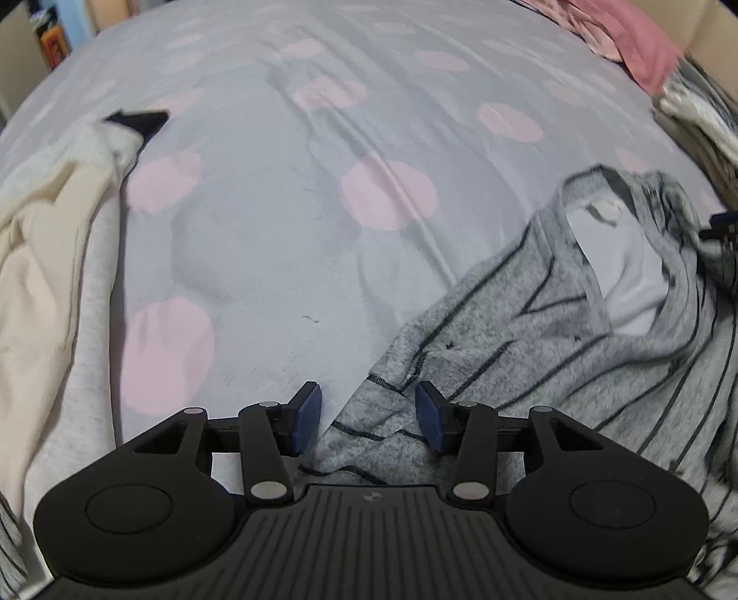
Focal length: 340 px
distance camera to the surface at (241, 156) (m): 0.239
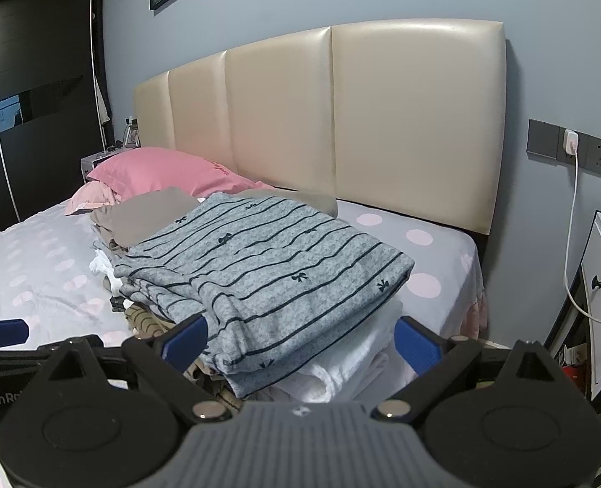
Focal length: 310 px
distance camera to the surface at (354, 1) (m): 0.722
